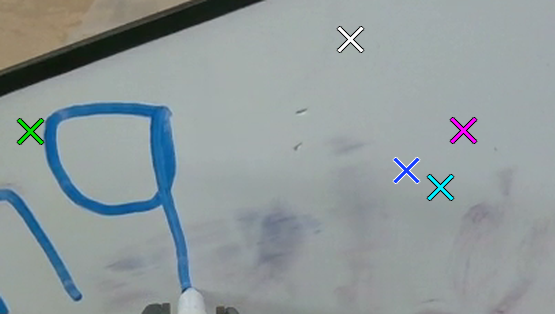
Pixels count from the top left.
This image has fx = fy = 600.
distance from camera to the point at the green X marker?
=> approx. 0.156 metres
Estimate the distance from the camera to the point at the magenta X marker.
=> approx. 0.179 metres
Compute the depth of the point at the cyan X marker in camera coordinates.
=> approx. 0.183 metres
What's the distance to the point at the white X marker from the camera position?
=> approx. 0.166 metres
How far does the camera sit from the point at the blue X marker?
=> approx. 0.179 metres
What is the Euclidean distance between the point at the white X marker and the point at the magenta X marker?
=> approx. 0.043 metres
